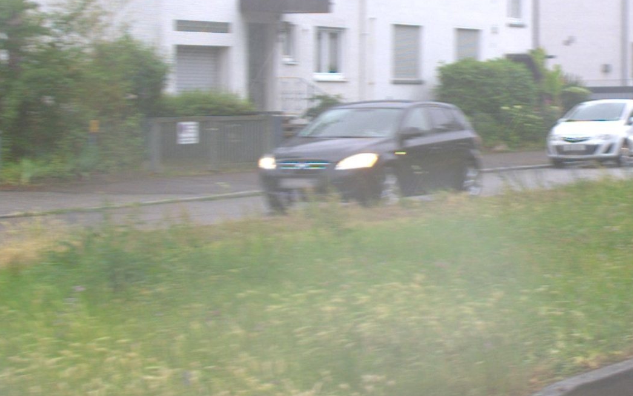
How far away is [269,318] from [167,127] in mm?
26927

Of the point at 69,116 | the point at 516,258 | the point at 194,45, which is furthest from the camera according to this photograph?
the point at 194,45

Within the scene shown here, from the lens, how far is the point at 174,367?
877 cm

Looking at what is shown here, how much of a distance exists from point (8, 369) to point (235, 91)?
1287 inches

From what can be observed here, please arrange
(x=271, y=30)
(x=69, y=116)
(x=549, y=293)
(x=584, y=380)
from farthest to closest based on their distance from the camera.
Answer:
(x=271, y=30) → (x=69, y=116) → (x=549, y=293) → (x=584, y=380)

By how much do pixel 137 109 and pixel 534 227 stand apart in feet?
67.4

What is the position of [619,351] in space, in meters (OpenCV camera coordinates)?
(1.51, 0.76, 10.34)

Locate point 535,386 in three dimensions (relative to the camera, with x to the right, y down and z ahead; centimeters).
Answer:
(95, 82, 906)

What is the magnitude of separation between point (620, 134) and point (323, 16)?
25.6 feet

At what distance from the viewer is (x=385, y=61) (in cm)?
5090

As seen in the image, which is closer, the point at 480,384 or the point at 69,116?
the point at 480,384

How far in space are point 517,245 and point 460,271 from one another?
3044 millimetres

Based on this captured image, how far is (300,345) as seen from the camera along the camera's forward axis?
927cm

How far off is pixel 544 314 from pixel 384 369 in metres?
1.54

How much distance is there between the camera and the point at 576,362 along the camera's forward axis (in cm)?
1004

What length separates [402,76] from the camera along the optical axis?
170ft

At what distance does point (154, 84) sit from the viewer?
40.9 meters

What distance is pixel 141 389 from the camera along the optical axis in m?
8.61

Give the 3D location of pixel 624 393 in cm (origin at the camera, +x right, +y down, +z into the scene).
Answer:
(140, 88, 943)

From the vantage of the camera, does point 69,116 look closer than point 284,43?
Yes

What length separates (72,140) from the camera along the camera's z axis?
117ft

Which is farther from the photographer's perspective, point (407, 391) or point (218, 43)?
point (218, 43)

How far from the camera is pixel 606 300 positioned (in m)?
12.2
